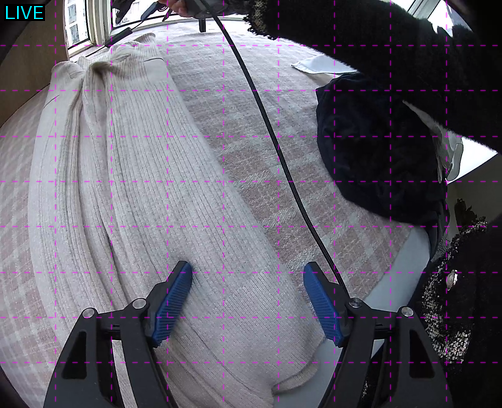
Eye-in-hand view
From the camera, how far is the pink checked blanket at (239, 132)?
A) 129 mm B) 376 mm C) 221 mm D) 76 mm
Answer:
C
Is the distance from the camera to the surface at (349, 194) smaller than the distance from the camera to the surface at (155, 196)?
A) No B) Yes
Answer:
A
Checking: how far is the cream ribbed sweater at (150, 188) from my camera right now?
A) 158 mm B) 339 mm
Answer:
A
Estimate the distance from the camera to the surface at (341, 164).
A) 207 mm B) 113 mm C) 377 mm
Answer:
A
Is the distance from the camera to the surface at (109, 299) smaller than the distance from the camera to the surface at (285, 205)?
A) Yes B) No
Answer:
A
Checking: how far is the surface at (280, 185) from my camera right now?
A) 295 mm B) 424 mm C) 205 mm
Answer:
C
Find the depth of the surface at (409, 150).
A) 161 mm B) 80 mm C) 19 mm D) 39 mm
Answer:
A
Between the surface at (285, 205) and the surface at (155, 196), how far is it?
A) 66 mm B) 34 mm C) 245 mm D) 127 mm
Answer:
D
